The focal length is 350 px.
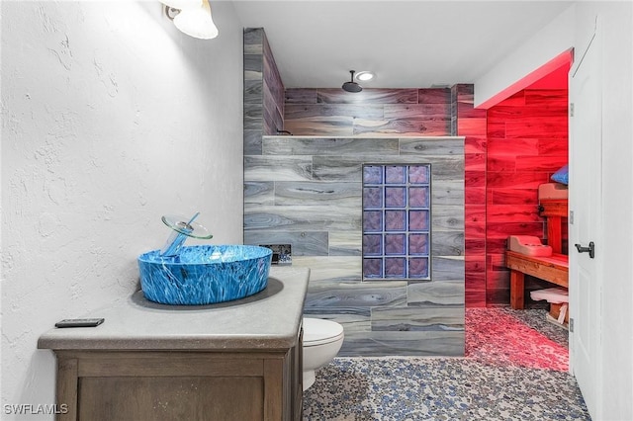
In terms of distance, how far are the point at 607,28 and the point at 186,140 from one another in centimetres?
203

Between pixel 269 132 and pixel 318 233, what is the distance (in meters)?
0.95

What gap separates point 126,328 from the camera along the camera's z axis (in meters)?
0.79

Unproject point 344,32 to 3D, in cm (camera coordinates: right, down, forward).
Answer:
(22, -136, 265)

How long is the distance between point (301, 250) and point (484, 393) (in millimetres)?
1489

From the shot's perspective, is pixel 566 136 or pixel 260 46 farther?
pixel 566 136

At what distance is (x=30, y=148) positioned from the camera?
28.5 inches

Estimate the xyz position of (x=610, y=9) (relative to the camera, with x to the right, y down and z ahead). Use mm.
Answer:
(1375, -941, 1624)

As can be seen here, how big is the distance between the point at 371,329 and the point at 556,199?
8.31 feet

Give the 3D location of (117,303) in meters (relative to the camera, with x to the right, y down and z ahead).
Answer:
(-0.57, 0.27, 0.99)

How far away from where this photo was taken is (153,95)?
1235 mm

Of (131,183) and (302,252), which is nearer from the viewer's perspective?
(131,183)

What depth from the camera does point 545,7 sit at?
230 cm

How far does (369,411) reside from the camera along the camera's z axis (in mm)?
1948

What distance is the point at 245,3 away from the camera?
2271mm

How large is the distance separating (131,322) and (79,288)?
6.9 inches

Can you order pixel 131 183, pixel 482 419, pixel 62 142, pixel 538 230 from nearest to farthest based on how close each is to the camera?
pixel 62 142, pixel 131 183, pixel 482 419, pixel 538 230

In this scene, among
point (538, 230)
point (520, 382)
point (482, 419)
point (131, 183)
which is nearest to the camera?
point (131, 183)

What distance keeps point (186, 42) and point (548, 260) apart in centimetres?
354

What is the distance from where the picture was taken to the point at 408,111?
3.95m

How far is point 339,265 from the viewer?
2.63 m

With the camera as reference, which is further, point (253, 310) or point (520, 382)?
point (520, 382)

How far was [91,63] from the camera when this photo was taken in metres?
0.91
